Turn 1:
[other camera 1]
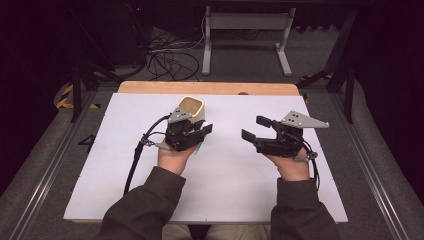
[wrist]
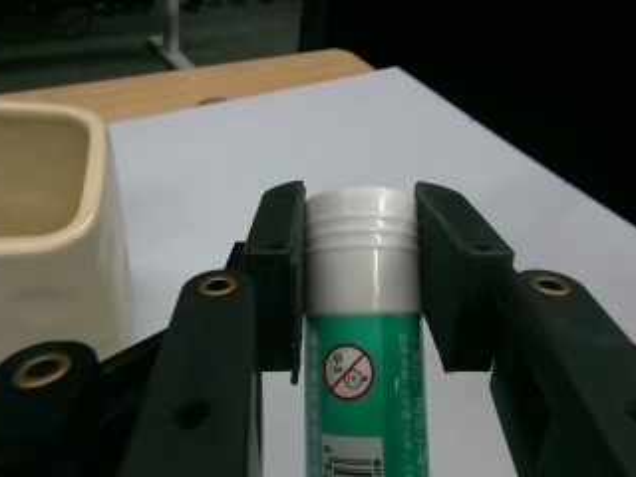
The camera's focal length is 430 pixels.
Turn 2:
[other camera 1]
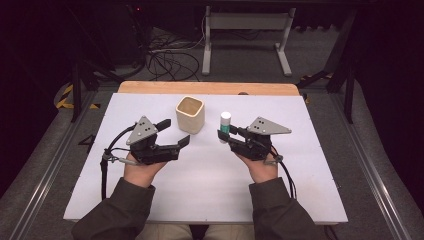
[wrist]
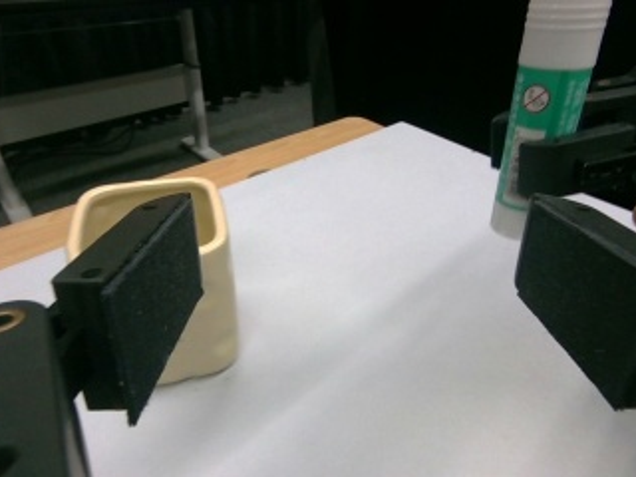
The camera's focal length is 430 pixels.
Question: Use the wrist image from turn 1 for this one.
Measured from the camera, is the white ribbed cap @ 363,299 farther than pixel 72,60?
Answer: No

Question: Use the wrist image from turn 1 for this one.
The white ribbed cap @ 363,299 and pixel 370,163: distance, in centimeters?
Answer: That's roughly 31.7 cm.

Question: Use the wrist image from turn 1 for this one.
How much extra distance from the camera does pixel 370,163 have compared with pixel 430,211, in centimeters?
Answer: 30.7 cm behind.

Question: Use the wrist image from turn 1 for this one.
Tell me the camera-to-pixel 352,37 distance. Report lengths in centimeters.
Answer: It's roughly 129.9 cm from the lens.

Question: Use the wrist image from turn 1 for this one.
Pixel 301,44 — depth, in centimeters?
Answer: 145.2 cm from the camera.

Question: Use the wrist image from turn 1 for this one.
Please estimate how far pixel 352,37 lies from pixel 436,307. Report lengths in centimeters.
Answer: 136.8 cm or so.

